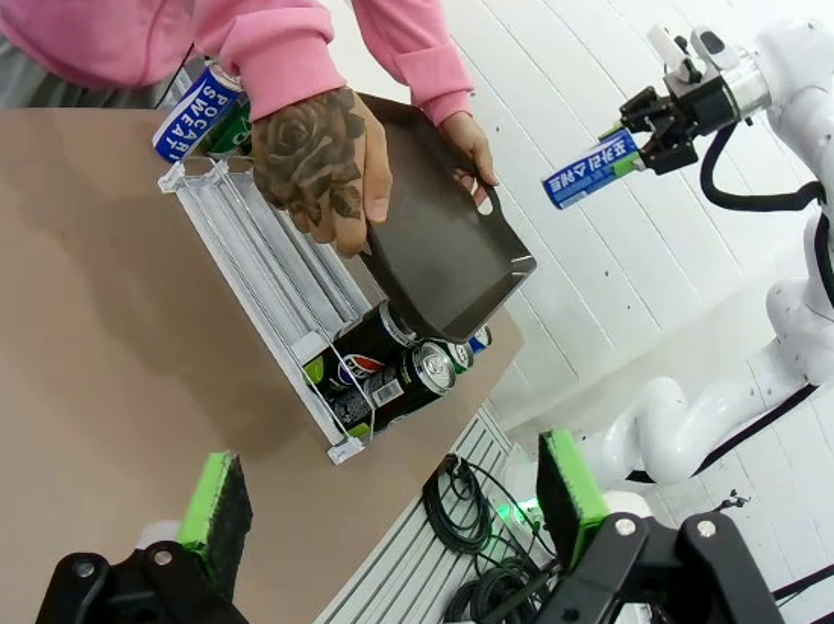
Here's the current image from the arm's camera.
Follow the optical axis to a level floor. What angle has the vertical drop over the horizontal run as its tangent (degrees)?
27
